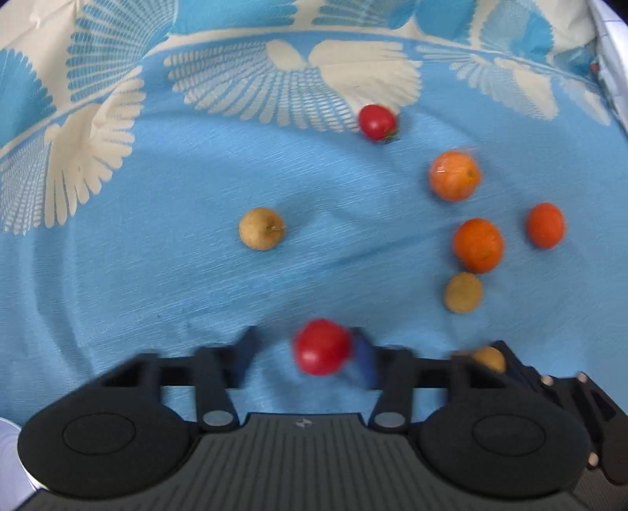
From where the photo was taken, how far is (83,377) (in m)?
0.142

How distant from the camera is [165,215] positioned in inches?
7.20

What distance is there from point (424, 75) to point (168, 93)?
260 millimetres

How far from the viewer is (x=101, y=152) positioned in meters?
0.200

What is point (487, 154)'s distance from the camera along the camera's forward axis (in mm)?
208

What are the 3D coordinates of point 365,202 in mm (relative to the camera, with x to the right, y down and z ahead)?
(39, -40, 188)

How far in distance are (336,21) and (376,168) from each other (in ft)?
0.581

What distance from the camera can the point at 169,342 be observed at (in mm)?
154

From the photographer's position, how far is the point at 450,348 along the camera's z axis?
15.6 centimetres

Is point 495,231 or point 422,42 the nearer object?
point 495,231

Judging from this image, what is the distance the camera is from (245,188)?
18.9cm

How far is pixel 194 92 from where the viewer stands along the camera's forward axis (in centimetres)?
21.4

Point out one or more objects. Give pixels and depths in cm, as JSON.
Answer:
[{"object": "red tomato", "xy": [322, 346], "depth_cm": 12.9}, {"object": "blue cloth", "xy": [156, 275], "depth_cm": 16.8}, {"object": "tan fruit", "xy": [463, 293], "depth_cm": 15.8}, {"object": "small red fruit", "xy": [376, 122], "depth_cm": 19.4}, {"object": "tan pear", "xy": [261, 233], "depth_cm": 16.1}]

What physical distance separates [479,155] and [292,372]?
0.225 metres

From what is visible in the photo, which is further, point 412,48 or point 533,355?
point 412,48

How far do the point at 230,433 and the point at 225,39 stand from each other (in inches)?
11.36

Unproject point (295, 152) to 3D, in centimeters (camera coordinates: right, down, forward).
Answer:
(-0.8, -7.9, 19.9)

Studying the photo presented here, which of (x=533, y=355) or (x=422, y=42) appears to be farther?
(x=422, y=42)
